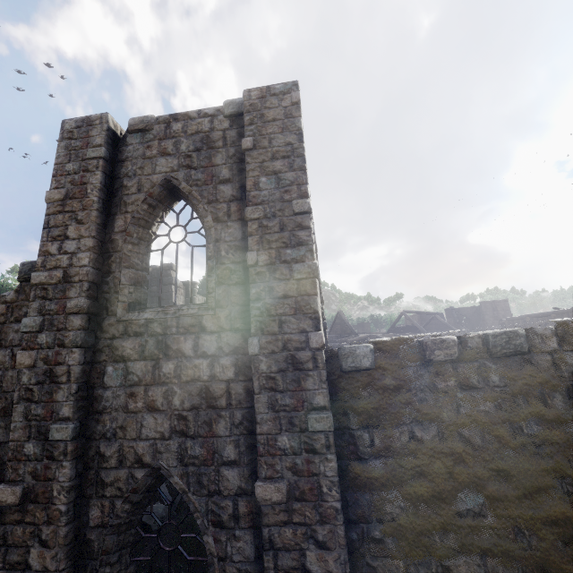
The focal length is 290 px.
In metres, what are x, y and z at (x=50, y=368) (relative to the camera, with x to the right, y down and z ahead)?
(-4.56, 1.58, 5.54)

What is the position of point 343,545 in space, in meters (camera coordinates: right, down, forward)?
(0.87, 3.96, 4.38)

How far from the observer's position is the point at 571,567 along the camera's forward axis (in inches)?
167

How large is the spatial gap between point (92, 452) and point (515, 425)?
295 inches

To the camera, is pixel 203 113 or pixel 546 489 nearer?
pixel 546 489

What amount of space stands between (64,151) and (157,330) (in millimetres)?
5061

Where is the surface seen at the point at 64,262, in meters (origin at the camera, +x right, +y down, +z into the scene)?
(-4.71, -0.50, 6.09)

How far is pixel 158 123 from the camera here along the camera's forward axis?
23.5ft

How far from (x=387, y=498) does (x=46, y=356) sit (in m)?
6.77

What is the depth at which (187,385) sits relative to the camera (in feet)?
18.0

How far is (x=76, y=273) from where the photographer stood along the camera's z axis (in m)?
5.99

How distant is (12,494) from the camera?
503 centimetres

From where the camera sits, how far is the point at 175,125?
7.06 metres

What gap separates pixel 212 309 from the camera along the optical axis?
582cm

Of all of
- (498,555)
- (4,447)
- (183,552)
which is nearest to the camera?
(498,555)

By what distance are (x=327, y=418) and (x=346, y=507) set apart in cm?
150

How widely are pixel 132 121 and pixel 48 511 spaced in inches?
329

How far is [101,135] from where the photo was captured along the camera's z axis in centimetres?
686

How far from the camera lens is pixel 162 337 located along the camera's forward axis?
5.78 m

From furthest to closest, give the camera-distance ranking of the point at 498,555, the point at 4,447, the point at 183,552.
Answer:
the point at 4,447 > the point at 183,552 > the point at 498,555

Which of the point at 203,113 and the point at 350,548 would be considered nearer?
the point at 350,548

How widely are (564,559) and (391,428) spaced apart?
2.91 m
